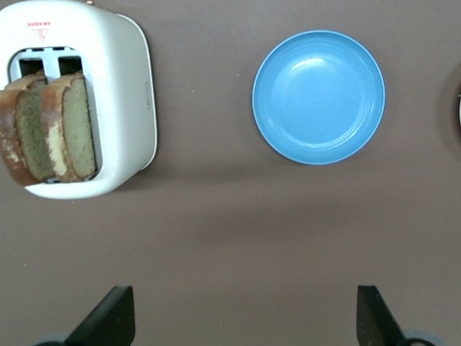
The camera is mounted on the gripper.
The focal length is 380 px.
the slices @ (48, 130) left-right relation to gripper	left
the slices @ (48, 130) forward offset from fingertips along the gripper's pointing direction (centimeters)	19.0
